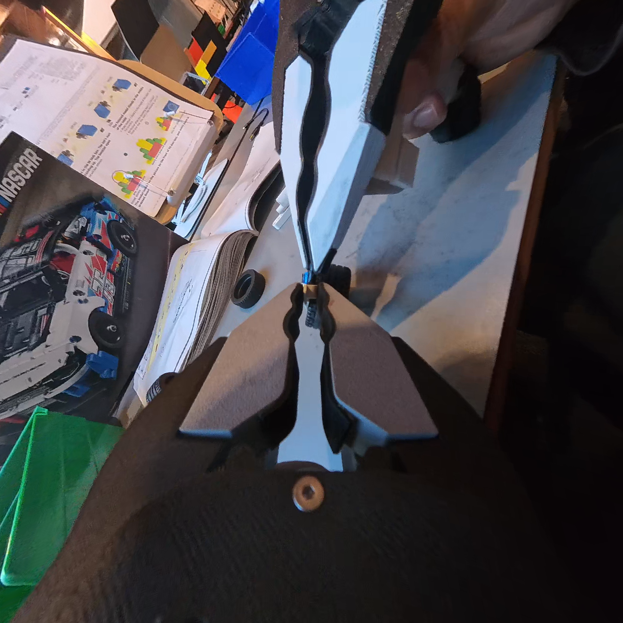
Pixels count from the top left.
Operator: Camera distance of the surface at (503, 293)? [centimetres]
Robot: 12.5 cm
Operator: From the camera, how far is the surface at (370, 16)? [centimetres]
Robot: 9.3 cm
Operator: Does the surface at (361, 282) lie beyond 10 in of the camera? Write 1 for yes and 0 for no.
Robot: 0
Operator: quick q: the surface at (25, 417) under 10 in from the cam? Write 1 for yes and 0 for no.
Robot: 0
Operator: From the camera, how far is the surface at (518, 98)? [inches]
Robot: 6.4 in
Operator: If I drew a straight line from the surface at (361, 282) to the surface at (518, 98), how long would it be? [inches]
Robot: 5.8 in
